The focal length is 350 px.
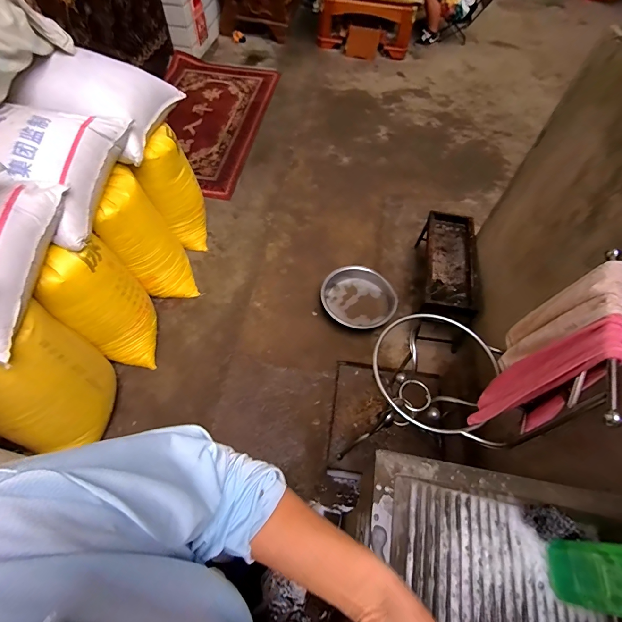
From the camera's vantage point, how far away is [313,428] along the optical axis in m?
1.557

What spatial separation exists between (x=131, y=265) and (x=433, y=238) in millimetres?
1438

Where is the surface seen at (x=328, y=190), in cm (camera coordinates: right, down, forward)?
(12.8, -87.0, 253.1)

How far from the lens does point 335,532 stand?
33.6cm

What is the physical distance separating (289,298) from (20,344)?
1.172 metres

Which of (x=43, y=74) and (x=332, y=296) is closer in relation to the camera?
(x=43, y=74)

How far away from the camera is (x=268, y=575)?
1242mm

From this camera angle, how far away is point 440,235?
1879mm

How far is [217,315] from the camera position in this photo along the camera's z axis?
5.925ft

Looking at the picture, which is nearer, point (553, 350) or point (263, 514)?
point (263, 514)

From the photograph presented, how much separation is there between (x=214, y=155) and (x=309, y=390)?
196.0cm

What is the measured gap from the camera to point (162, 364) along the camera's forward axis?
167.1 cm

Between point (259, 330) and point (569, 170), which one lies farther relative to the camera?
point (259, 330)

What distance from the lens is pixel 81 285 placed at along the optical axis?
1.223 metres

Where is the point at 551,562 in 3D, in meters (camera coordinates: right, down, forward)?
(0.430, 0.450, 0.624)

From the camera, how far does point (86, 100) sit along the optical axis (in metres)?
1.353

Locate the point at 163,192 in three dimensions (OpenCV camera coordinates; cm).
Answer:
(-69.3, -55.3, 163.5)

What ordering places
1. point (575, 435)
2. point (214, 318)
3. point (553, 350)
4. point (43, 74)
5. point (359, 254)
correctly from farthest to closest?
point (359, 254)
point (214, 318)
point (43, 74)
point (575, 435)
point (553, 350)

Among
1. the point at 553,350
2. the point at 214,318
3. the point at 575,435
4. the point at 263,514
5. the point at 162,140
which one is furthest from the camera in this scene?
the point at 214,318

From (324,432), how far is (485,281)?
0.995 metres

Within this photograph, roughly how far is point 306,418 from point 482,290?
3.148ft

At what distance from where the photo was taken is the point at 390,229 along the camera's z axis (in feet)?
7.492

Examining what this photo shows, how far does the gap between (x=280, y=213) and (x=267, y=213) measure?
0.273 feet
